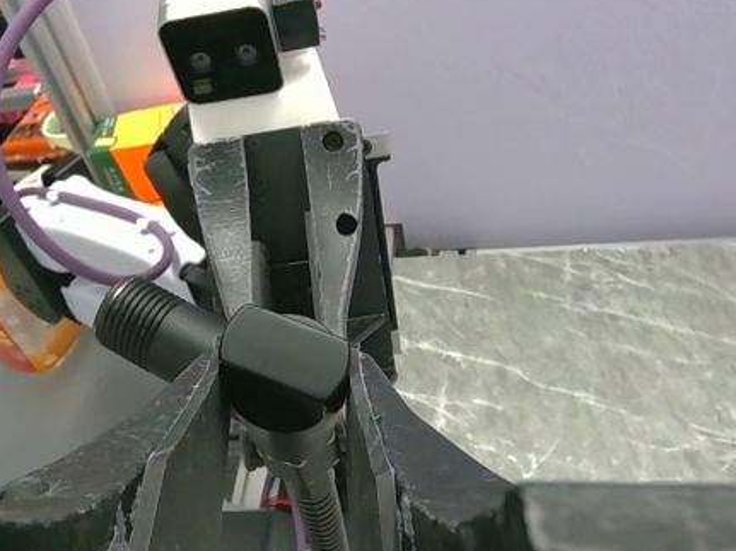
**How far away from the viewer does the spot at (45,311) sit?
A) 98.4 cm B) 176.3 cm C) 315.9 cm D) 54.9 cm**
D

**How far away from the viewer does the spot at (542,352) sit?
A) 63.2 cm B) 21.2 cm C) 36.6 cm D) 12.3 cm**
A

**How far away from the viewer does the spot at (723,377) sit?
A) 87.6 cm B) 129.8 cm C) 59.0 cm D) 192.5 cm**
C

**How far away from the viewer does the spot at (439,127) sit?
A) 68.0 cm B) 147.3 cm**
A

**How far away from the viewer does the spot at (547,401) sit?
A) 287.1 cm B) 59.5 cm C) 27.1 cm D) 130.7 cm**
B

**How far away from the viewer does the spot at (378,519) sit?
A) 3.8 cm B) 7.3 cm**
B

